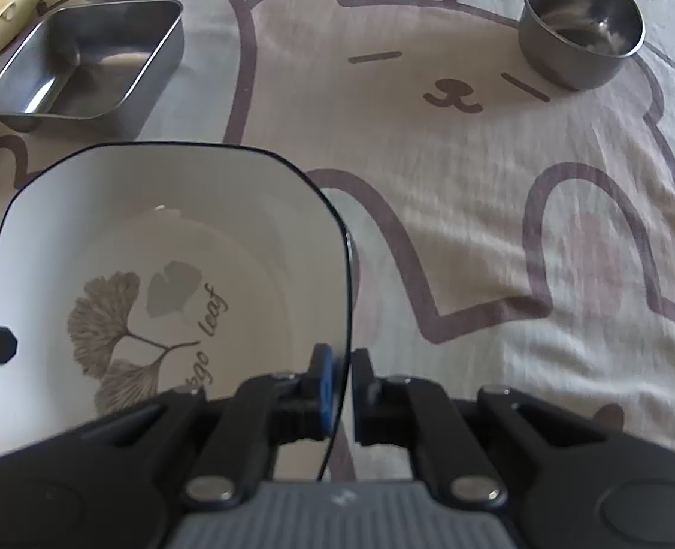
1. Depth to the small round steel bowl, please. (in m) A rough figure will do. Return JSON.
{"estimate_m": 0.27}
2. How much distance separates the camera from the bear-print cloth at pixel (522,223) in m? A rough figure will do. Return JSON.
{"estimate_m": 0.22}
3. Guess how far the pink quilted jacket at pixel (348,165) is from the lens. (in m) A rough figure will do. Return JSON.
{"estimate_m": null}
